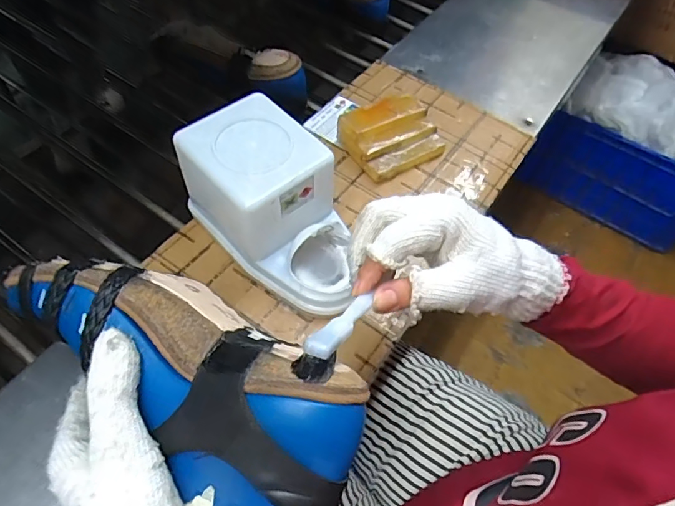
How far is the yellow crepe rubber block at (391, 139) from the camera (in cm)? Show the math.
Edges: (341, 147), (427, 108)
Real size: about 10.6 cm
Size in the image = sqrt((427 - 341)^2 + (147 - 108)^2) = 94 px
Focal length: about 470 px
Distance from the camera = focal length * real size / size in the image = 470 * 10.6 / 94 = 53.0 cm
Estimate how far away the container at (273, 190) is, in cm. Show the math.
Edges: (181, 128), (349, 304)
Real size: about 21.5 cm
Size in the image = sqrt((349 - 181)^2 + (304 - 128)^2) = 243 px
Distance from the camera = focal length * real size / size in the image = 470 * 21.5 / 243 = 41.6 cm
